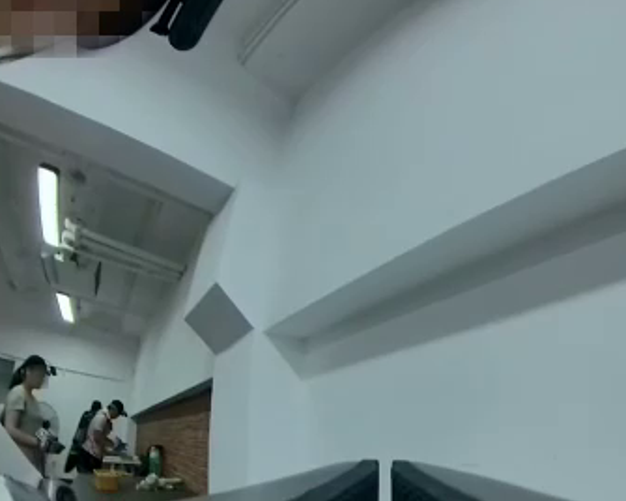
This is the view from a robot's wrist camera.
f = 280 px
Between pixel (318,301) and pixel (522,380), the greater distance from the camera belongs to pixel (318,301).
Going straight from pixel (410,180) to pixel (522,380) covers 508mm.
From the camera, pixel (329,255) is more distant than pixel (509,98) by 274mm.
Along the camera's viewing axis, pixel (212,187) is 1337mm out.
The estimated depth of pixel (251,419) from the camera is 774mm.
